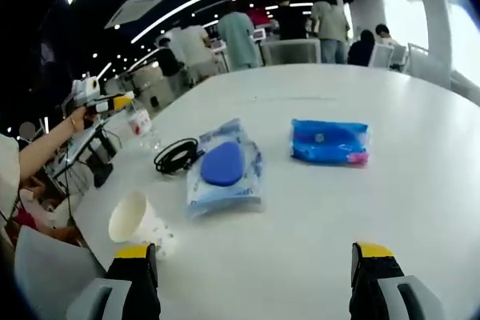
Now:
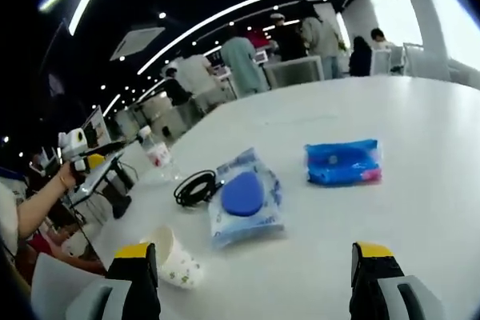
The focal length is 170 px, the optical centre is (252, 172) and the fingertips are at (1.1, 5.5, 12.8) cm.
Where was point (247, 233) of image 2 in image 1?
[224, 203]
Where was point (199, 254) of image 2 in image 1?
[173, 223]
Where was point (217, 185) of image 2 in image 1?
[198, 153]
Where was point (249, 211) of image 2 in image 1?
[227, 181]
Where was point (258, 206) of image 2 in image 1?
[238, 176]
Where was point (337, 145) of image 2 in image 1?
[324, 123]
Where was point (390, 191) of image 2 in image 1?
[375, 177]
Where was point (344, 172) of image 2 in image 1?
[329, 151]
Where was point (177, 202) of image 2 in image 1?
[156, 169]
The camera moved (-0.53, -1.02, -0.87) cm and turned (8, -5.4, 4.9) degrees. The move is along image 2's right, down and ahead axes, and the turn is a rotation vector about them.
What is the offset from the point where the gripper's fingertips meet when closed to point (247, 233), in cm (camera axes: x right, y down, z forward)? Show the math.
Same point in image 1: (224, 203)
Lens distortion: small
With the camera's turn undone = (224, 203) rotated by (-8, 5.4, -4.9) degrees = (243, 230)
Disparity in x = 243 - 247 = -4 px, too small to triangulate
Depth: about 21.4 cm
Right of the camera: about -0.6 cm
Down from the camera: about 8.0 cm
From the fingertips = (right, down, depth) - fingertips = (-0.6, 8.0, 21.4) - (1.1, 5.5, 12.8) = (-1.7, 2.5, 8.6) cm
Between the fingers? no
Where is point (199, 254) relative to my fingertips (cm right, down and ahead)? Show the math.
Same point in image 1: (173, 223)
Lens distortion: too large to triangulate
Depth: about 23.0 cm
Right of the camera: about -8.1 cm
Down from the camera: about 12.7 cm
From the fingertips = (right, down, depth) - fingertips = (-8.1, 12.7, 23.0) - (1.1, 5.5, 12.8) = (-9.2, 7.2, 10.2) cm
Between the fingers? no
